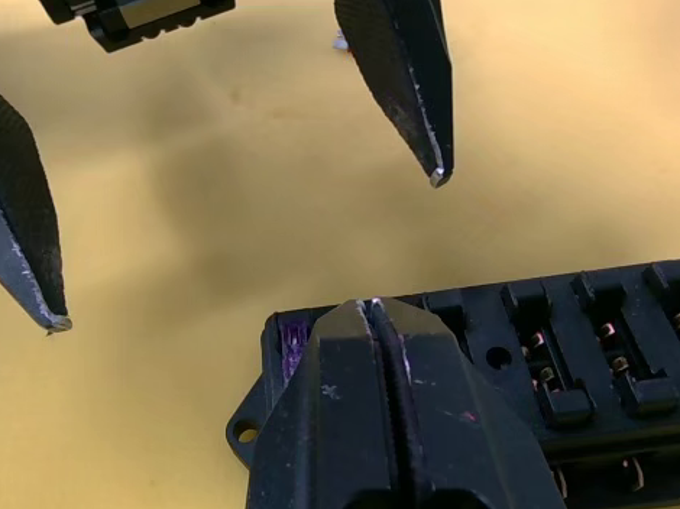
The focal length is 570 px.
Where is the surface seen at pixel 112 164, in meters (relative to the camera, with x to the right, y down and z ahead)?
(-0.072, -0.029, 0.177)

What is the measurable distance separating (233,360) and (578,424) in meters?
0.077

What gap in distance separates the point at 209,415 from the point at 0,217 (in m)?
0.062

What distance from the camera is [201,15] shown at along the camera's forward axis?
140 mm

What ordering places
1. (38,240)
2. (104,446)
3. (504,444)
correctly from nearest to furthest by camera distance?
(504,444) → (38,240) → (104,446)

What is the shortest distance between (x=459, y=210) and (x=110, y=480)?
113 millimetres

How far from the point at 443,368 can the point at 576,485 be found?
6.5cm

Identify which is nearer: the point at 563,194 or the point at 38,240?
the point at 38,240

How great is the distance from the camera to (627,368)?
0.118 m

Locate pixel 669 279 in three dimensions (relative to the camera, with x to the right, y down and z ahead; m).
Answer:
(0.072, 0.006, 0.125)

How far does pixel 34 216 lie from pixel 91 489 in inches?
2.38

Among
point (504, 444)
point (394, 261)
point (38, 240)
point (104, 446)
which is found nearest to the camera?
point (504, 444)

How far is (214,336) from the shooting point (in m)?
0.140

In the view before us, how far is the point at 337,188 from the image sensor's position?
170mm

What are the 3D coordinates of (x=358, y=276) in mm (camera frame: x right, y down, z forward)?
(5, 6, 152)

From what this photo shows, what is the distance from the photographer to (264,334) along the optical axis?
0.401 feet

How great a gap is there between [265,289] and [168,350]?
1.14 inches

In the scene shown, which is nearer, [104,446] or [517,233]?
[104,446]

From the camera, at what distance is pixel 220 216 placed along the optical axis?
165 mm

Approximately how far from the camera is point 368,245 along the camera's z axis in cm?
15.8

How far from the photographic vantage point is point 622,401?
0.112 metres

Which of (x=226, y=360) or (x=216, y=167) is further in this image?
(x=216, y=167)

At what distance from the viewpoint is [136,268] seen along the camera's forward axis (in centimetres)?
15.3
